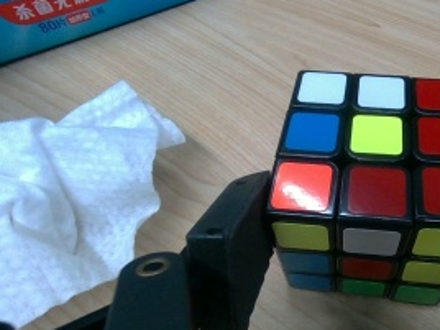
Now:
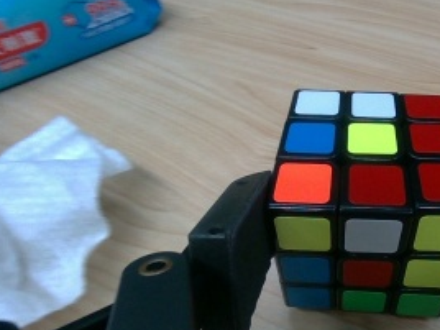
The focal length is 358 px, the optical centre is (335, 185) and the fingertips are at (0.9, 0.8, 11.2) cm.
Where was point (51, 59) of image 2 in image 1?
[115, 15]
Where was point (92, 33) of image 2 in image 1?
out of view
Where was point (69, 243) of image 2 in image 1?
[123, 212]
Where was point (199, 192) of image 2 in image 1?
[247, 169]
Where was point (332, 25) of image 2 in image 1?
[400, 1]
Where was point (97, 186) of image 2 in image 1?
[152, 159]
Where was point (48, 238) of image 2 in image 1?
[104, 205]
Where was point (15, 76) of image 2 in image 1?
[81, 30]
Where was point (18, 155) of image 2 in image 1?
[81, 117]
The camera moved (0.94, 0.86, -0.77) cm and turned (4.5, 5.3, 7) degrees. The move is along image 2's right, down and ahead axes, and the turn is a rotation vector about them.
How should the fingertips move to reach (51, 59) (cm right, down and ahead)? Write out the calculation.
Match in image 1: (115, 15)
Lens distortion: small
Corrected for the turn = (115, 15) rotated by (-4.5, -5.3, -7) degrees = (56, 69)
Shift in y = 69 - 59 = 10 px
Pixels from centre = 69 - 185 = -116 px
Depth = (focal length * move down - pixels from centre * move ahead) / shift = (358 * 0.86 - (-116) * (-0.77)) / 10 = (307.88 - 89.32) / 10 = 218.56 / 10 = 21.9 cm
Right of the camera ≈ -17.6 cm
Down from the camera ≈ -7.8 cm
Offset = (right, down, depth) - fingertips = (-17.6, -7.8, 21.9) - (0.9, 0.8, 11.2) = (-18.5, -8.6, 10.7) cm
Between the fingers? no
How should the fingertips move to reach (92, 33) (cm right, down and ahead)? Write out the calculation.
Match in image 1: out of view, so can't triangulate
Depth by eye ≈ 23.5 cm
Right of the camera ≈ -16.1 cm
Down from the camera ≈ -10.1 cm
Offset = (right, down, depth) - fingertips = (-16.1, -10.1, 23.5) - (0.9, 0.8, 11.2) = (-17.0, -10.9, 12.3) cm
Between the fingers? no
